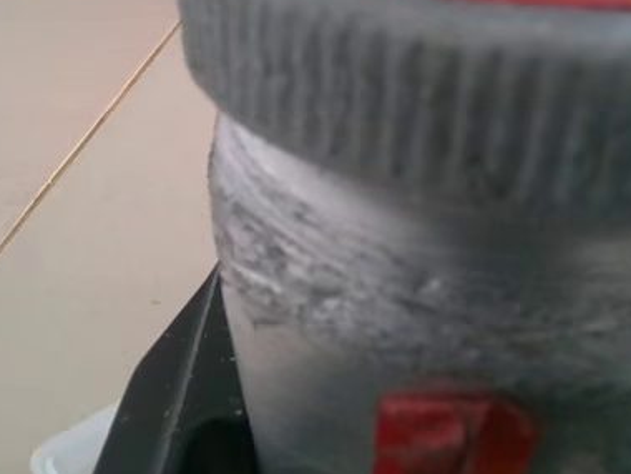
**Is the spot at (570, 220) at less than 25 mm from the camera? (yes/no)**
no

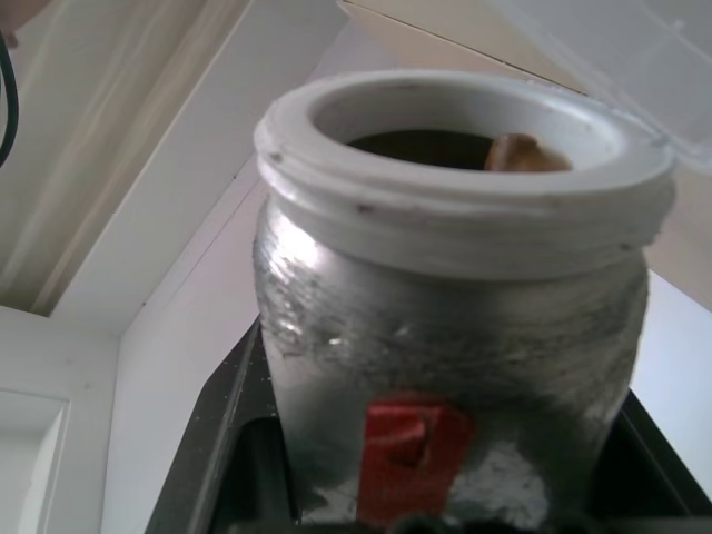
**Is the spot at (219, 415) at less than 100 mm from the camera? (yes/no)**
yes

